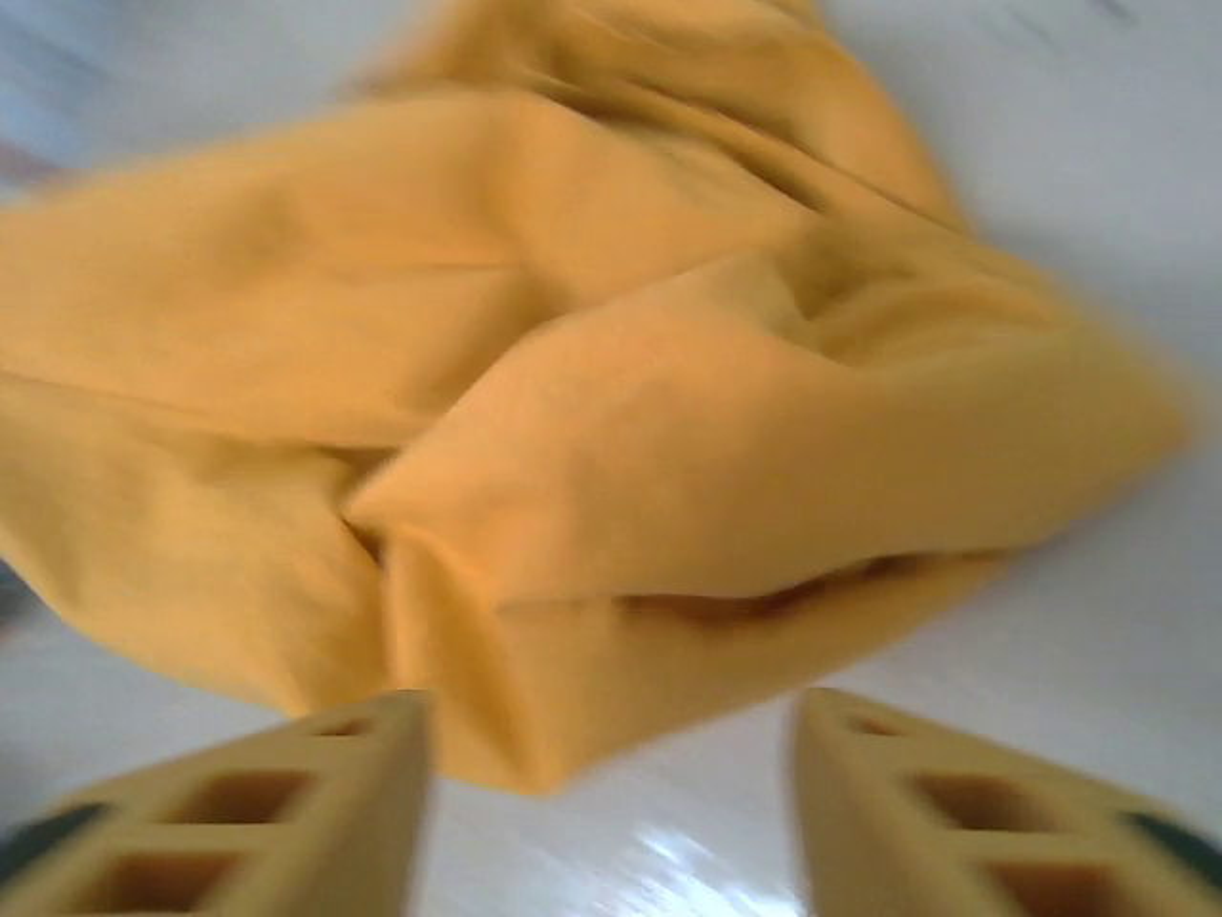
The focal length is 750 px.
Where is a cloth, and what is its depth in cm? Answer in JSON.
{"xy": [583, 383], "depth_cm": 15.0}
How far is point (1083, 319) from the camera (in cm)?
16.9
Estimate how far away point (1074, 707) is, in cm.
17.1
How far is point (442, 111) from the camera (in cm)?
22.8
